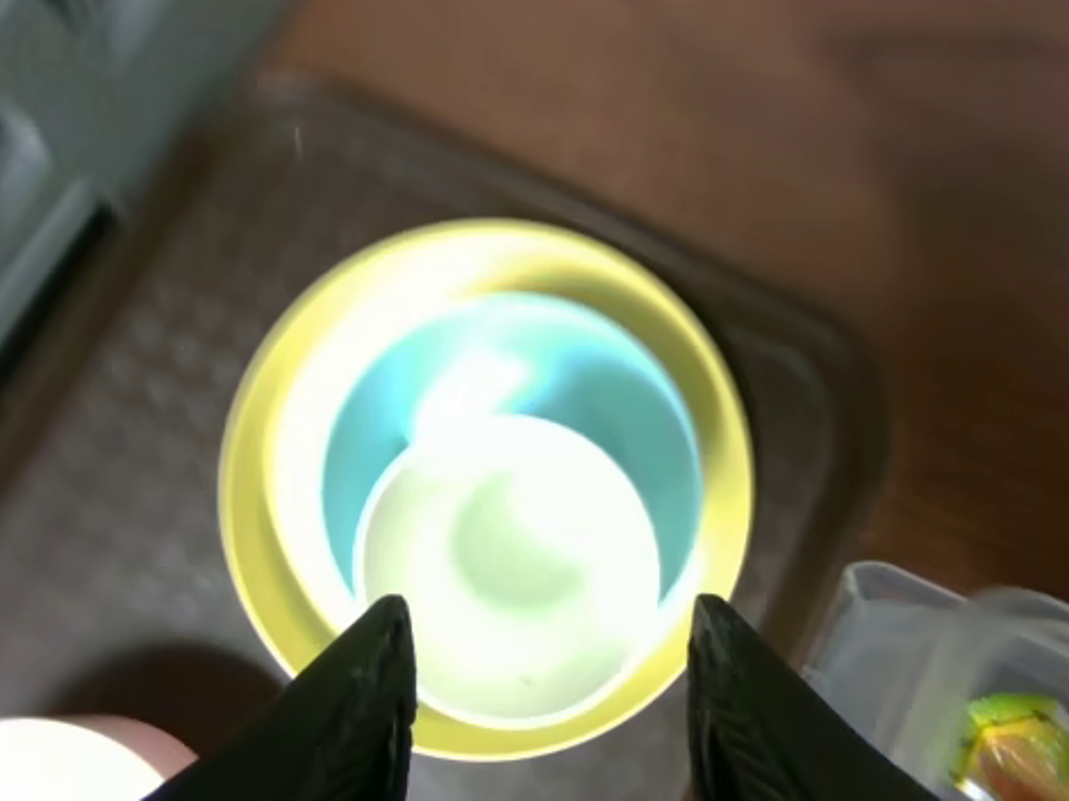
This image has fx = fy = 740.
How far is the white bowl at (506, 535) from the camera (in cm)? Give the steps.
Real size ≈ 10.9 cm
Opposite edges: (430, 435), (594, 700)
Size in the image = sqrt((594 - 430)^2 + (700 - 435)^2) = 312 px
Depth = focal length * real size / size in the image = 740 * 10.9 / 312 = 25.9 cm
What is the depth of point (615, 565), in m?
0.265
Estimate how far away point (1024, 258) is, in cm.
29.3
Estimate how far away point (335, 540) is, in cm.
26.7
